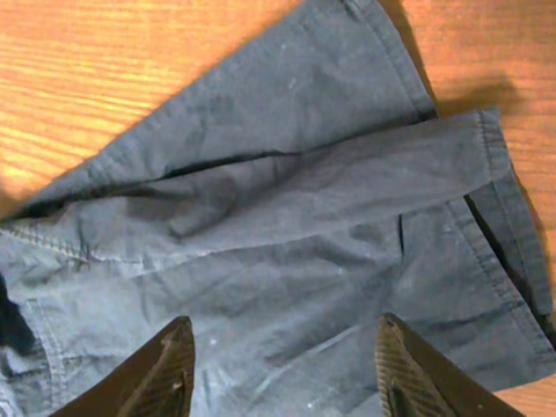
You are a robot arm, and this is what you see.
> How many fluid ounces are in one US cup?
8 fluid ounces
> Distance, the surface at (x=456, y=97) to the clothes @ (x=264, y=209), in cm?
14.9
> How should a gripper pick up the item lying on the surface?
Pinch a raised fold or edge gently and lift slowly so the fabric doesn't snag.
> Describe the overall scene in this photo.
A dark grey piece of fabric with stitched edges lies loosely folded and wrinkled on a wooden surface with an orange-brown grain. Two dark, ridged gripper fingers reach in from the bottom of the view.
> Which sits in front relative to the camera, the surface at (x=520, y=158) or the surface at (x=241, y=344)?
surface at (x=520, y=158)
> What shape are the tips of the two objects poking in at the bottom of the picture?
Tapered, with ridged edges
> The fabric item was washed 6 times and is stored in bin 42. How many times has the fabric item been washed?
The fabric item has been washed 6 times.
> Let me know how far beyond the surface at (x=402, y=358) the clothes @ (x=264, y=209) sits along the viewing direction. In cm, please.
17.7
